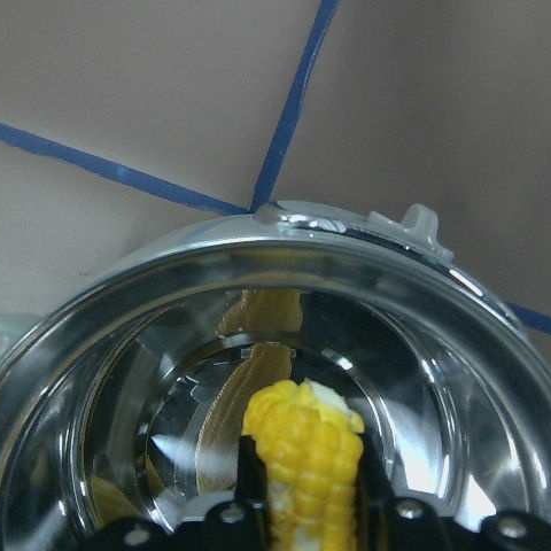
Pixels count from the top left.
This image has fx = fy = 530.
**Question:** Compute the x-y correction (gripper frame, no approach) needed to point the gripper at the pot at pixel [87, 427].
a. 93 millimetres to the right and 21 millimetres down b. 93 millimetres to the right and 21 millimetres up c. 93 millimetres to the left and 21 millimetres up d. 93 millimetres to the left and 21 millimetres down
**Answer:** d.

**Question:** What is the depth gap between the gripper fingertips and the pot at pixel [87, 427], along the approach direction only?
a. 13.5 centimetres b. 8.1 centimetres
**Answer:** b.

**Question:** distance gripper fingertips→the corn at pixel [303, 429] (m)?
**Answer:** 0.016 metres

